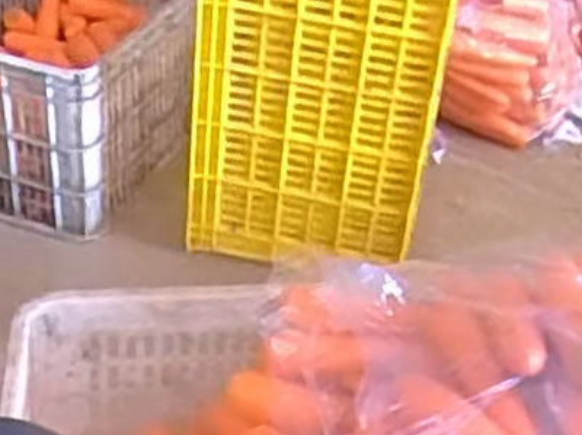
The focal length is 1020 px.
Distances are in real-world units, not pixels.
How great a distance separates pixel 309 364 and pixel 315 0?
47.2 cm

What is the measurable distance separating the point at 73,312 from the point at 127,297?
1.89 inches

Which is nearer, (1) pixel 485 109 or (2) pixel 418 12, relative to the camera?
(2) pixel 418 12

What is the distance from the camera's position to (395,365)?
33.26 inches

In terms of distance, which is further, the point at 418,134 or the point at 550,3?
the point at 550,3

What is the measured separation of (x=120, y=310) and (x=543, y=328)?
1.269 feet

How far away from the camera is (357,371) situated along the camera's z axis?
2.828 ft

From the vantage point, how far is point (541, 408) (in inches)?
24.80

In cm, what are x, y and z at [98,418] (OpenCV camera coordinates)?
(-18.1, 18.8, 96.9)

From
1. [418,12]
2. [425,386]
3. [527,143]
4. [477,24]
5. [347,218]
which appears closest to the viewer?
[425,386]

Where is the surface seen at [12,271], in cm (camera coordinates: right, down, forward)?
(-39.5, 7.6, 145.2)

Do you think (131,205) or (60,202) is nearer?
(60,202)

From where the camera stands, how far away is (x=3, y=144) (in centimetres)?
136.4

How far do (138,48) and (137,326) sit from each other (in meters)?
0.58

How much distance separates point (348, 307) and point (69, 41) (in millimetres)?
933

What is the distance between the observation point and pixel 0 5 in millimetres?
1603

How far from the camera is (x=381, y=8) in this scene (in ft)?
3.79

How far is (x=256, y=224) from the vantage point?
1.36 meters

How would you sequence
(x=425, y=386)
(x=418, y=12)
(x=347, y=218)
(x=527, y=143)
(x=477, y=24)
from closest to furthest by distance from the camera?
(x=425, y=386)
(x=418, y=12)
(x=347, y=218)
(x=477, y=24)
(x=527, y=143)

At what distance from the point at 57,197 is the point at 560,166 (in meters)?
0.84

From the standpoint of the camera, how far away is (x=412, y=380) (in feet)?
2.73

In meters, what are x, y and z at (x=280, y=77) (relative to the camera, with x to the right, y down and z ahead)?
(-0.013, -0.169, 1.231)

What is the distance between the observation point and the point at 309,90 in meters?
1.24
